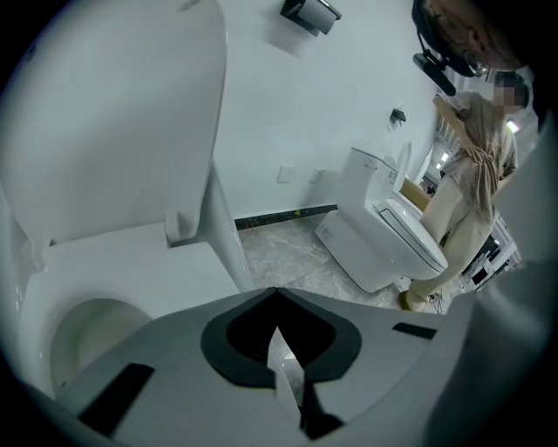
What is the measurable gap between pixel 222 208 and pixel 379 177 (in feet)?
2.426

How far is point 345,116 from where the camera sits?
0.574 metres

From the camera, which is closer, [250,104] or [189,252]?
[189,252]

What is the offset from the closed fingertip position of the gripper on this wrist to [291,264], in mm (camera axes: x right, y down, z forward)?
(67, 163, 574)

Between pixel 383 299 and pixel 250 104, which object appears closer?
pixel 250 104

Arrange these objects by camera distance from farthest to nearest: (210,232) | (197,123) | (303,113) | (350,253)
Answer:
(350,253), (303,113), (210,232), (197,123)

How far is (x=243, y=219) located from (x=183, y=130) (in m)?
0.629

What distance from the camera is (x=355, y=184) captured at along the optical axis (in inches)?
23.08

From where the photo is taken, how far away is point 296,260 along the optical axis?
71.1 centimetres

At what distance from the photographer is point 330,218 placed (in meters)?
0.827

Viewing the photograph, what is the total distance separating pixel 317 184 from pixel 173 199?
860 mm

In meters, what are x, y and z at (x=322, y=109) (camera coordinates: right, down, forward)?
(0.213, -0.551, 0.496)

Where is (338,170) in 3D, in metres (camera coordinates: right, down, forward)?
(0.444, -0.392, 0.869)

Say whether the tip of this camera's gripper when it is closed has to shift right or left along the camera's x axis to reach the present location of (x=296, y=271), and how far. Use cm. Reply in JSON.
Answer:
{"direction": "right", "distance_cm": 9.2}

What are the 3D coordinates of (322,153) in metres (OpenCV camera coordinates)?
(0.260, -0.417, 0.693)

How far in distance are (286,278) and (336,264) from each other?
0.352 metres

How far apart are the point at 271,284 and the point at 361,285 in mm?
536

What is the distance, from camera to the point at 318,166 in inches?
29.54

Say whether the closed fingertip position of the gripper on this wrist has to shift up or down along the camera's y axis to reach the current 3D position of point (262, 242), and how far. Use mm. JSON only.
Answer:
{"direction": "down", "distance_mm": 49}

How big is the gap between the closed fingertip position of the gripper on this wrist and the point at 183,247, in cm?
12.8

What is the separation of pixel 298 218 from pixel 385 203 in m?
0.600

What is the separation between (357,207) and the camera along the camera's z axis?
603 mm

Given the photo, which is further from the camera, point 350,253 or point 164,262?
point 350,253

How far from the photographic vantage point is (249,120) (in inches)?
16.27

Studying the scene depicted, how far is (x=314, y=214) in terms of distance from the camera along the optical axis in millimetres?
1081

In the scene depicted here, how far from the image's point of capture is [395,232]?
1.513ft

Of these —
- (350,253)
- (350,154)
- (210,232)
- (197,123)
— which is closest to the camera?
(197,123)
